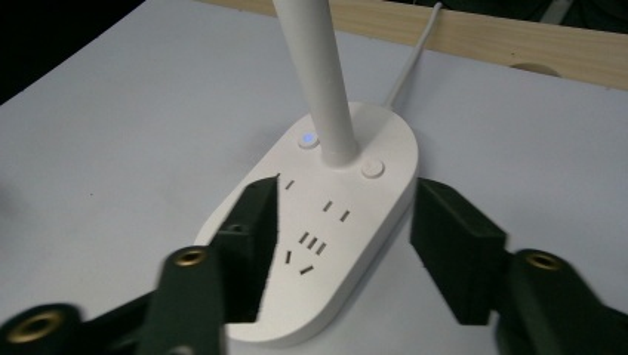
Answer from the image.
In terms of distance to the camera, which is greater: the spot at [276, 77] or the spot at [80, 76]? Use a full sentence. Between the spot at [276, 77] and the spot at [80, 76], the more distant from the lens is the spot at [80, 76].
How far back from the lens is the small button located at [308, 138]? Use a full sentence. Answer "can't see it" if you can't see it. The distance between the lens and the small button located at [308, 138] is 22.8 cm.
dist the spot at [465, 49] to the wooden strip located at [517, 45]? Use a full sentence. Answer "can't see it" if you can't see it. In the real scene, the spot at [465, 49] and the wooden strip located at [517, 45] are separated by 4.5 cm, point to point.
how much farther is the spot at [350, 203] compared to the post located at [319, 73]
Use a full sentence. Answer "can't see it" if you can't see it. Measured from the camera, the spot at [350, 203] sits behind the post located at [319, 73] by 4.3 cm.
